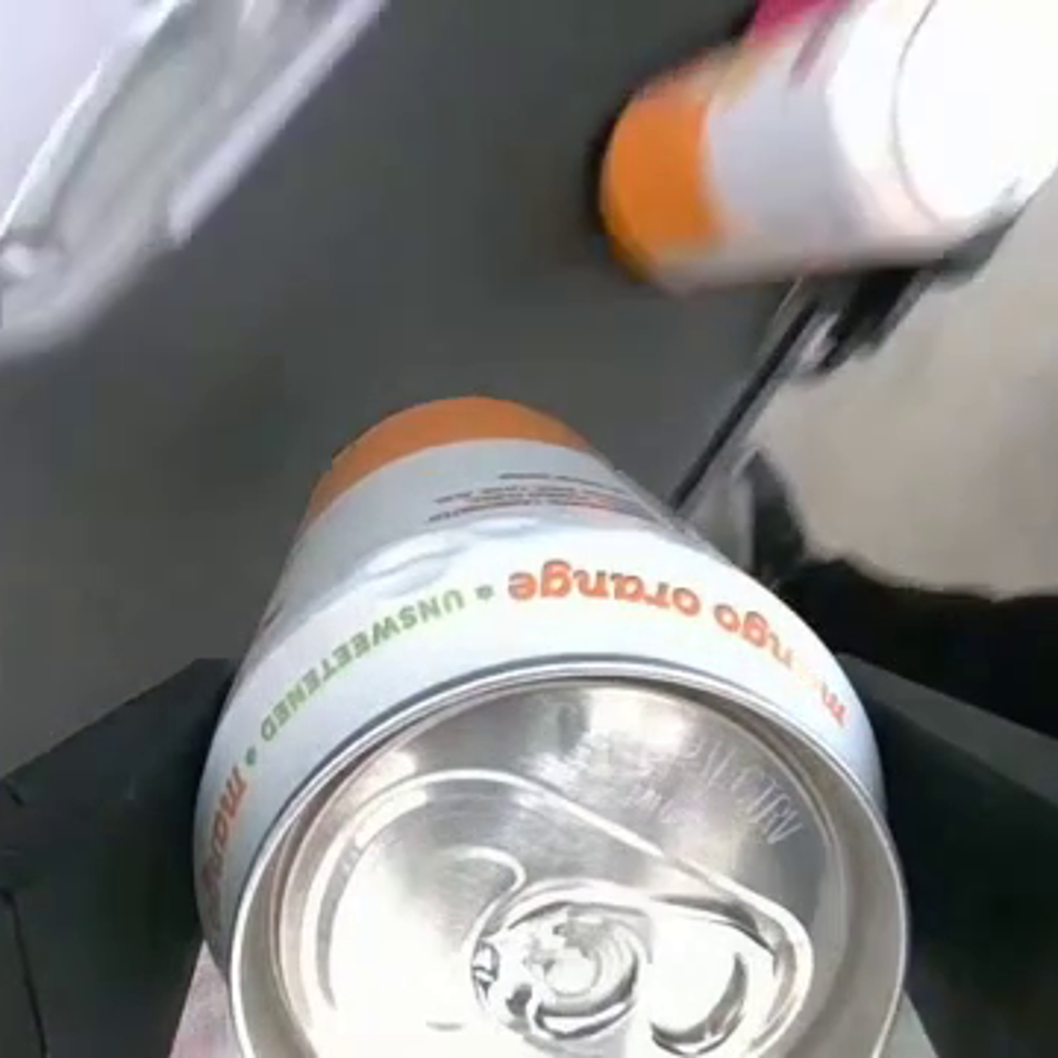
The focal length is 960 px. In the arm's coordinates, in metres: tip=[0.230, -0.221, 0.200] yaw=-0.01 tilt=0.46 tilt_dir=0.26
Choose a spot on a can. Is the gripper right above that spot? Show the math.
Can: pixel (548, 856)
Going straight down, the gripper lands at: (521, 705)
Gap right in the image ≈ -0.015 m, ignoring height (the point only appears right of the landing spot because of the viewpoint)
Gap up in the image ≈ 0.000 m
Image right, in the arm's axes = (cos(yaw), sin(yaw)) = (cos(-0.01), sin(-0.01)) = (1.000, -0.010)
Image up, in the arm's axes = (-sin(yaw), cos(yaw)) = (0.010, 1.000)
Move = gap right × image right + gap up × image up = -0.015 × (1.000, -0.010) + 0.000 × (0.010, 1.000) = (-0.015, 0.000) m
Goal = tip + move = (0.230, -0.221) + (-0.015, 0.000) = (0.215, -0.221) m
Distance to move = √((-0.015)² + 0.000²) = 0.015 m
Lined up (within 0.02 m)? 0.015 < 0.02, so yes
